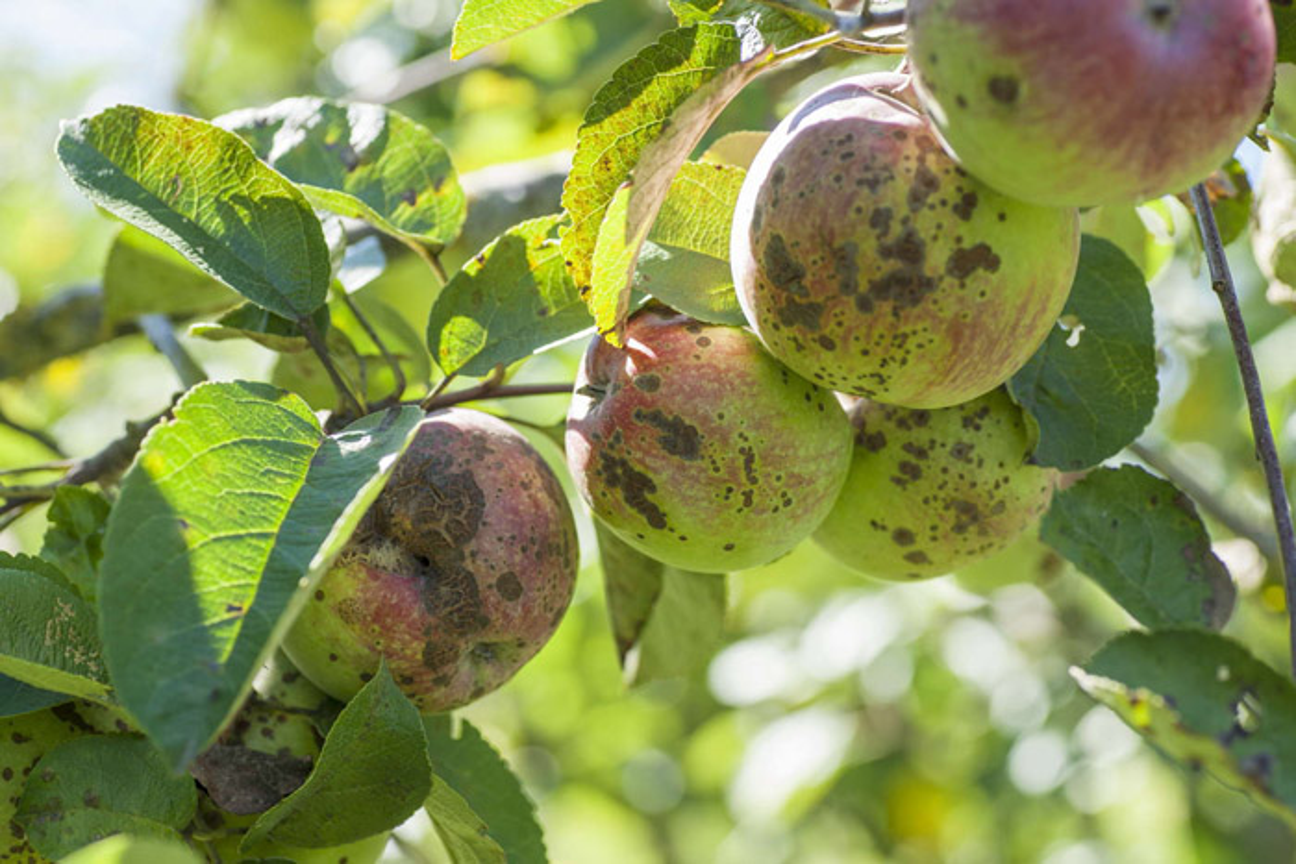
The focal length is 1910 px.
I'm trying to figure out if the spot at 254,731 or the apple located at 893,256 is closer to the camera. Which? the apple located at 893,256
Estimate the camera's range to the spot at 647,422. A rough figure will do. 45 cm
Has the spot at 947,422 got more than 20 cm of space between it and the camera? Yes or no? yes
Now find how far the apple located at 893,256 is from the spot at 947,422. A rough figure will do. 9 cm
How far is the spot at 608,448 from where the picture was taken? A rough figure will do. 45 cm
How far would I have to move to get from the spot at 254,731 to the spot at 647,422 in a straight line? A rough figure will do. 13 cm
